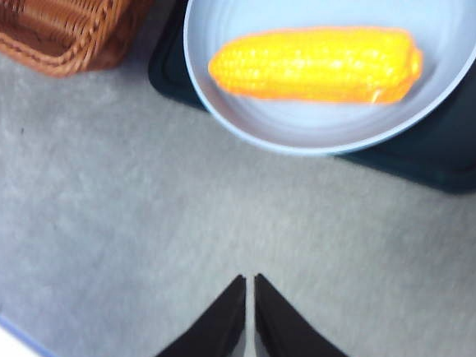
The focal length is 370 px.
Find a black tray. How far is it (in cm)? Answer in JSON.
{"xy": [452, 152], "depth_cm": 23.2}
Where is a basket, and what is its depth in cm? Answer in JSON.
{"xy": [59, 37], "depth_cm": 34.0}
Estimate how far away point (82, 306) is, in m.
0.296
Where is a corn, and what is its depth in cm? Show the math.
Pixel: (335, 65)
Endpoints: (210, 62), (422, 66)
Size in the image = √((422 − 210)² + (66 − 62)²) = 212 px
Actual size ≈ 13.3 cm
Distance = focal length × actual size ÷ size in the image = 370 × 13.3 ÷ 212 = 23.2 cm
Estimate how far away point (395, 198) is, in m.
0.241
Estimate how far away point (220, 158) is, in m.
0.283
